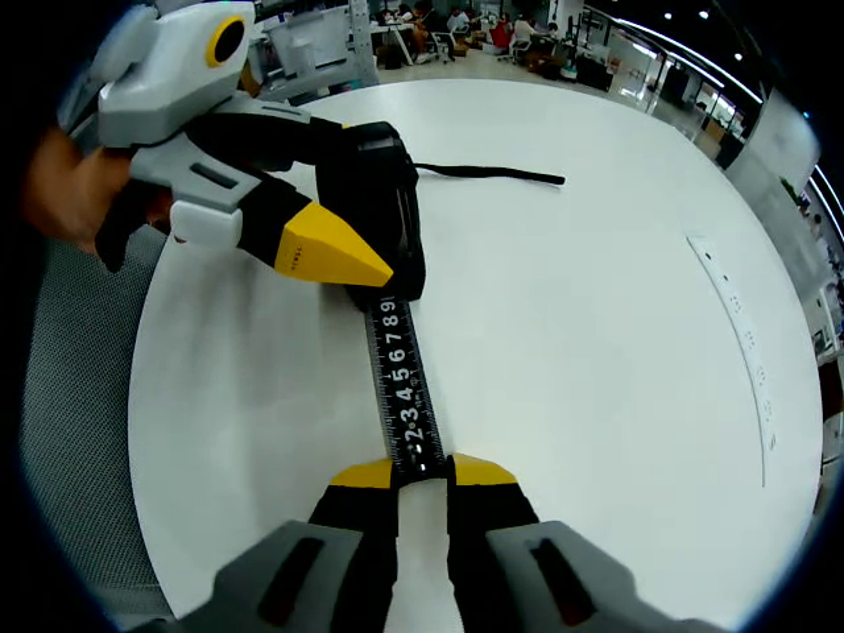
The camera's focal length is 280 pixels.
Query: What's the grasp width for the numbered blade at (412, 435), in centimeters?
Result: 2.2 cm
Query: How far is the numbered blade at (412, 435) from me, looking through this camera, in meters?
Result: 0.113 m
